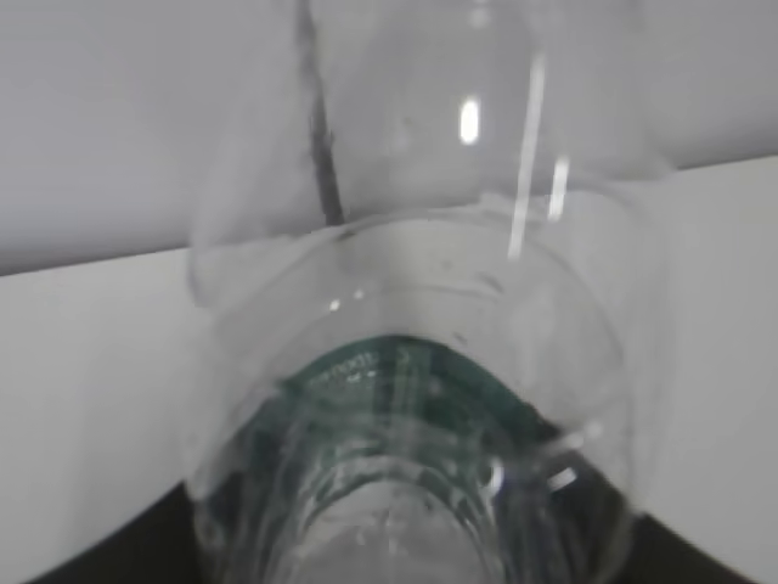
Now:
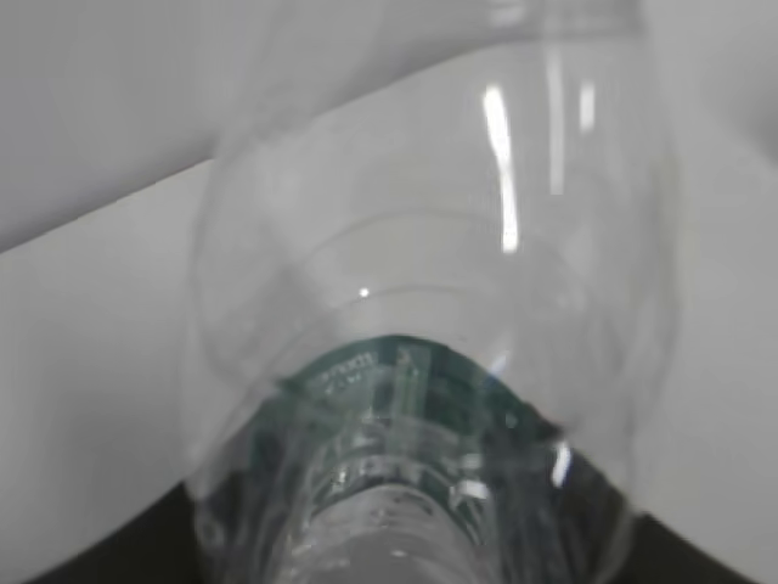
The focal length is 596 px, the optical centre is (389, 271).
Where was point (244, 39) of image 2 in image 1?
[640, 83]
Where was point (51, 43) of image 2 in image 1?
[487, 55]
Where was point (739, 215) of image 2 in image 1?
out of view
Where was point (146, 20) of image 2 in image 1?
[570, 50]
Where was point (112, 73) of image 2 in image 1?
[517, 91]
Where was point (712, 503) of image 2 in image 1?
out of view
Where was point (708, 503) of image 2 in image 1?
out of view
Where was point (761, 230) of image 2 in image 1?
out of view
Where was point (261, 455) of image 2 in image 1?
on the gripper
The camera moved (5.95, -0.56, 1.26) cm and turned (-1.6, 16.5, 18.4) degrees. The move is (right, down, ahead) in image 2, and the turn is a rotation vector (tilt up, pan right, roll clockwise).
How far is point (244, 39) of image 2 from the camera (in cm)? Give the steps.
Same point in image 1: (640, 83)
Lens distortion: small
Corrected for the turn = (640, 83) rotated by (1.6, -16.5, -18.4) degrees = (390, 37)
Shift in x = 390 - 244 = 146 px
Pixels from centre = 390 - 389 = 1 px
Depth = (focal length × move right - pixels from centre × move ahead) / shift = (596 × 5.95 - 1 × 1.26) / 146 = (3546.2 - 1.26) / 146 = 3544.94 / 146 = 24.3 cm
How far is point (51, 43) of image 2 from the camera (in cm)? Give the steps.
Same point in image 1: (487, 55)
Lens distortion: small
Corrected for the turn = (487, 55) rotated by (1.6, -16.5, -18.4) degrees = (239, 41)
Shift in x = 239 - 51 = 188 px
Pixels from centre = 239 - 389 = -150 px
Depth = (focal length × move right - pixels from centre × move ahead) / shift = (596 × 5.95 - (-150) × 1.26) / 188 = (3546.2 - (-189)) / 188 = 3735.2 / 188 = 19.9 cm
